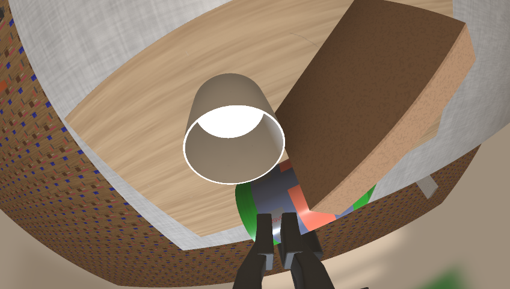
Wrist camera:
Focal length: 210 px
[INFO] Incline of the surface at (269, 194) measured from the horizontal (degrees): 74°
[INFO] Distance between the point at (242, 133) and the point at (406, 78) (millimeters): 121 mm
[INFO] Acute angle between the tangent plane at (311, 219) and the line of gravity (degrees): 72°
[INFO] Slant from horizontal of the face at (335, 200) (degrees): 0°
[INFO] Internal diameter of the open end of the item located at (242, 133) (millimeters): 54 mm
